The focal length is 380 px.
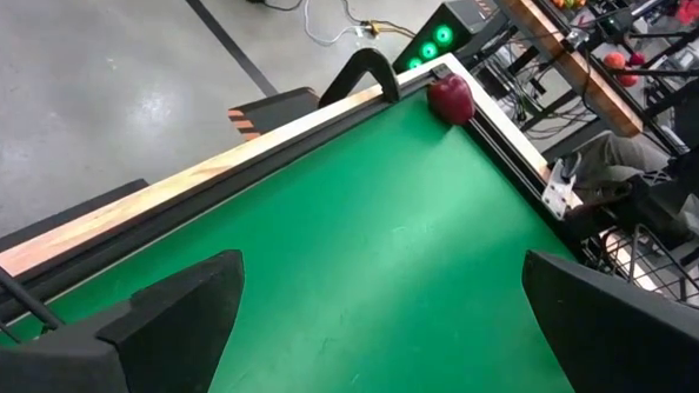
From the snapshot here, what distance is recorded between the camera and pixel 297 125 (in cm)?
45.1

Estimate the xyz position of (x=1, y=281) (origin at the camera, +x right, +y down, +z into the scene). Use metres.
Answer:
(-0.198, 0.049, 0.216)

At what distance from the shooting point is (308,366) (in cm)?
33.0

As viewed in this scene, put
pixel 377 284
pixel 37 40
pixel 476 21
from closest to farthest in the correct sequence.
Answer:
pixel 377 284 < pixel 37 40 < pixel 476 21

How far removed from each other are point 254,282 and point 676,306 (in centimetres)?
31.5

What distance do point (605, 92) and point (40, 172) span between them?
188.5 cm

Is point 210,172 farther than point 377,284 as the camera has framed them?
No

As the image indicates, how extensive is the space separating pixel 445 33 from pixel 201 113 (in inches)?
52.81

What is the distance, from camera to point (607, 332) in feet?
0.248

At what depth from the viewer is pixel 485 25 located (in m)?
1.580

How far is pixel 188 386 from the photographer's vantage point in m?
0.079

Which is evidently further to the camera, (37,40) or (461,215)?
(37,40)

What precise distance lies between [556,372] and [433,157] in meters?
0.336

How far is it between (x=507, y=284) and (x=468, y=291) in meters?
0.083

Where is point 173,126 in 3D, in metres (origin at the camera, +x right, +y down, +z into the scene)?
(-0.644, -0.256, 1.400)

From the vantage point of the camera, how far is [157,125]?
136.9cm

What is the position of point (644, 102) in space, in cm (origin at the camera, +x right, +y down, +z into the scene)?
(115.3, -36.6, 147.0)

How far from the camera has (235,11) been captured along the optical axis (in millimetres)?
1883

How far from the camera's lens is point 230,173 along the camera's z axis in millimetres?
372

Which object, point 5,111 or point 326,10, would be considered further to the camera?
point 326,10

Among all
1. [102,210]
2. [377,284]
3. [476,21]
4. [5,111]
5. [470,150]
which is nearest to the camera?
[102,210]

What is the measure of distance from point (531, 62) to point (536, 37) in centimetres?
160.9

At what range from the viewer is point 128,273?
0.295m
